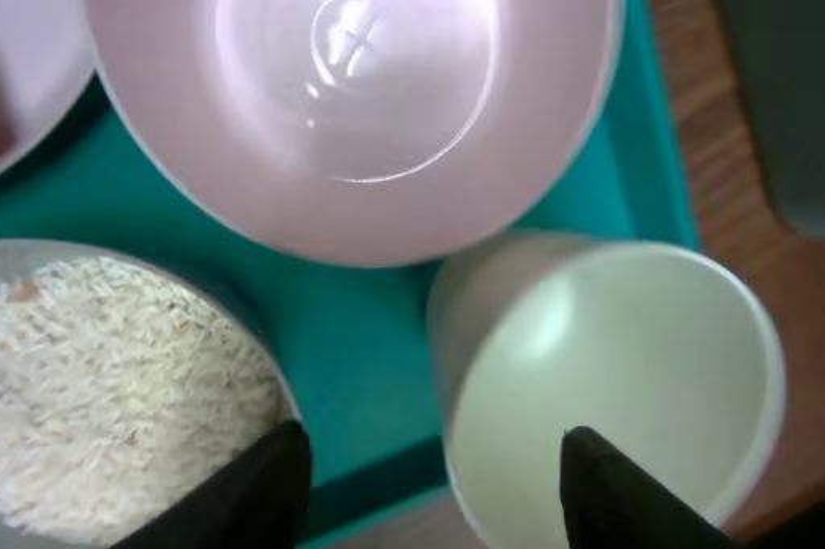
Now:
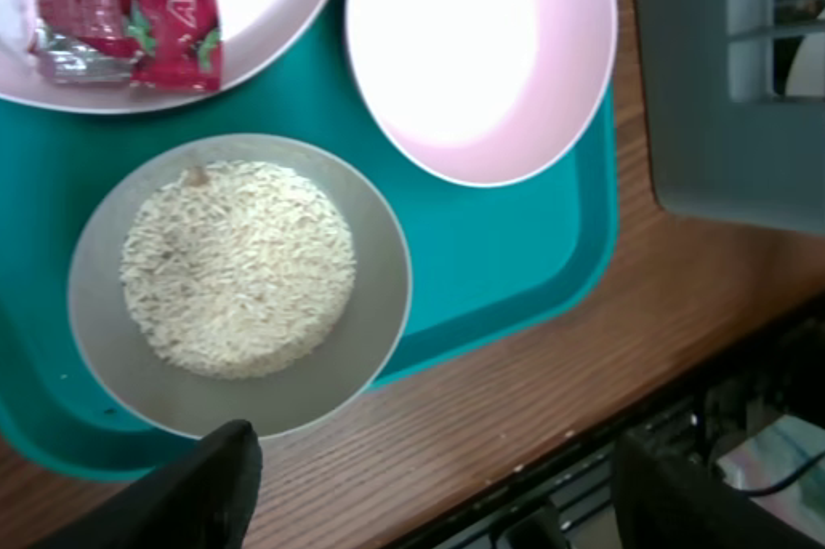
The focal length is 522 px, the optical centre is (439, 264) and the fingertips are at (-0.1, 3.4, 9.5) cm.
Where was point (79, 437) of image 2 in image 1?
out of view
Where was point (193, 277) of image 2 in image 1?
[33, 422]
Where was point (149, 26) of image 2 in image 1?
out of view
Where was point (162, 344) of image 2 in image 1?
[12, 510]
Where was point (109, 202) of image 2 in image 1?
out of view
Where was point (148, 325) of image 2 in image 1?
out of view
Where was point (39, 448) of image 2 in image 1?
out of view
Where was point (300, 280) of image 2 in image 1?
[189, 409]
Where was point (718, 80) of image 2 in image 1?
out of view
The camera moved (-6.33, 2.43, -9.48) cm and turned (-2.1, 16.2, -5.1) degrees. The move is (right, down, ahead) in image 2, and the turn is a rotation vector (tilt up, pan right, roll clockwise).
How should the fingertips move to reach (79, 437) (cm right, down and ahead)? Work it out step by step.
Match in image 1: out of view, so can't triangulate
Estimated depth ≈ 21.8 cm
Right of the camera ≈ -15.2 cm
Down from the camera ≈ 7.3 cm
From the fingertips = (right, down, depth) - fingertips = (-15.2, 7.3, 21.8) - (-0.1, 3.4, 9.5) = (-15.1, 3.9, 12.3) cm
Would closing now pinch that exact spot? no
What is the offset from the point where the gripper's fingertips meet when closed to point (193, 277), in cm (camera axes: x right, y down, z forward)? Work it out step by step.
Match in image 1: (33, 422)
Lens distortion: small
Without the rotation = (33, 422) rotated by (2.1, -16.2, 5.1) degrees = (-292, 395)
Shift in x = -292 - 193 = -485 px
Pixels from centre = -292 - 439 = -731 px
Depth = (focal length · move right - pixels from centre · move ahead) / shift = (522 · (-6.33) - (-731) · (-9.48)) / (-485) = (-3304.26 - 6929.88) / (-485) = -10234.14 / (-485) = 21.1 cm
Right of the camera = (x - centre x) · depth / focal length = (193 - 439) · 21.1 / 522 = -9.9 cm
Down from the camera = (y - centre y) · depth / focal length = (277 - 264) · 21.1 / 522 = 0.5 cm
From the fingertips = (right, down, depth) - fingertips = (-9.9, 0.5, 21.1) - (-0.1, 3.4, 9.5) = (-9.8, -2.9, 11.6) cm
Would closing now pinch that exact spot? no
